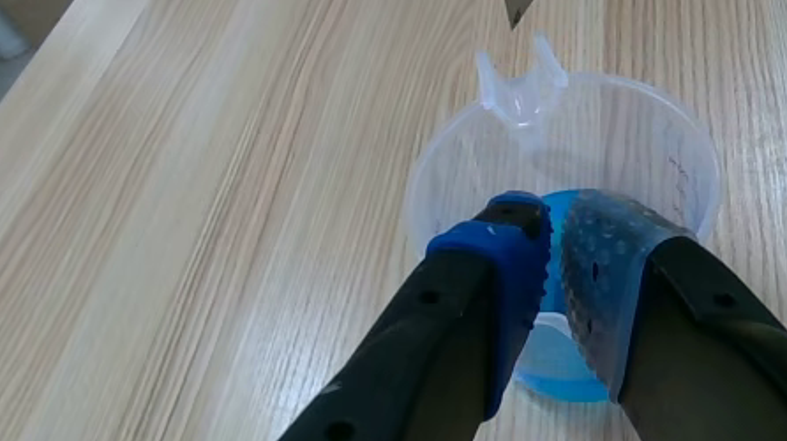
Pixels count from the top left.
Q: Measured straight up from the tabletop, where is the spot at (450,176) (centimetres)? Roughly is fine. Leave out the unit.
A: 7
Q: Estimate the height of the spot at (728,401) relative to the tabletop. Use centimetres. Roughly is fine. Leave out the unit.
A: 16
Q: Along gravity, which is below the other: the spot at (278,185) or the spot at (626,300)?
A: spot at (278,185)
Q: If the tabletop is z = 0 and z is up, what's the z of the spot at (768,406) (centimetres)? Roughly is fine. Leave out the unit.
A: 17
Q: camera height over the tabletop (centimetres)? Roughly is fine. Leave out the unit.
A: 24
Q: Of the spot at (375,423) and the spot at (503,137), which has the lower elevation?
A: spot at (503,137)
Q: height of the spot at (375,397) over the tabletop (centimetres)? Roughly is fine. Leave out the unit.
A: 18
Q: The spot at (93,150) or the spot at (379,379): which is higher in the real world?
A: spot at (379,379)
